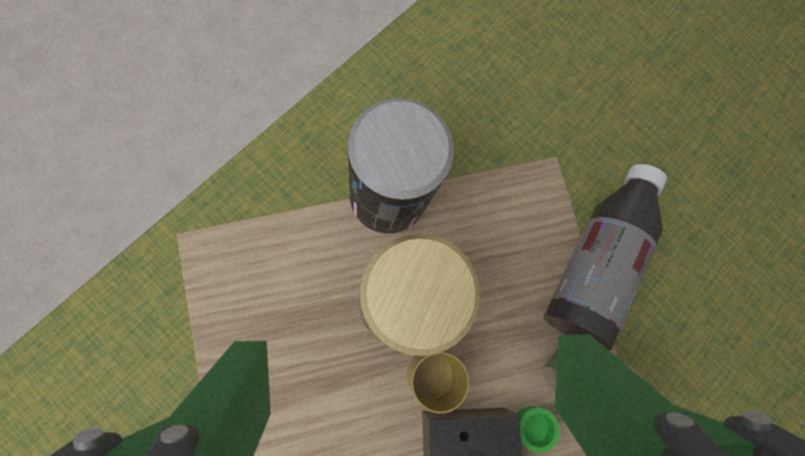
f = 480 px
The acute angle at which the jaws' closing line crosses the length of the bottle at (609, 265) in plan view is 60 deg.
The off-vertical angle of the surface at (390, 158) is 90 deg.
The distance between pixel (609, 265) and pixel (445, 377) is 0.15 m.
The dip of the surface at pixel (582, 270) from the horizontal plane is 55 deg.
